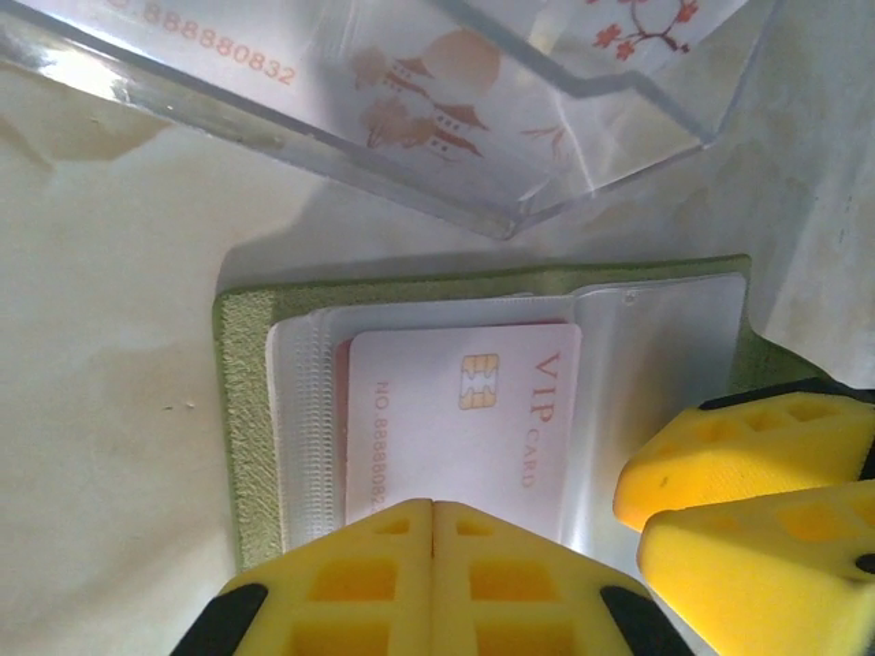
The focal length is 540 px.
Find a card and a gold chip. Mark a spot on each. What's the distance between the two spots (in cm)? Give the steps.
Card: pixel (465, 431), depth ≈ 11.8 cm
Gold chip: pixel (479, 380), depth ≈ 11.8 cm
Gap across the image ≈ 1.1 cm
Depth gap = 11.8 − 11.8 = 0.0 cm
Distance = √(gap across the image² + depth gap²) = √(1.1² + 0.0²) = 1.1 cm
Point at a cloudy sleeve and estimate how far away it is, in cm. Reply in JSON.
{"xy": [663, 357], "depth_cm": 16.9}
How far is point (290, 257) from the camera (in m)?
0.097
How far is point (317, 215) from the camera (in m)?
0.098
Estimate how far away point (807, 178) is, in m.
0.202
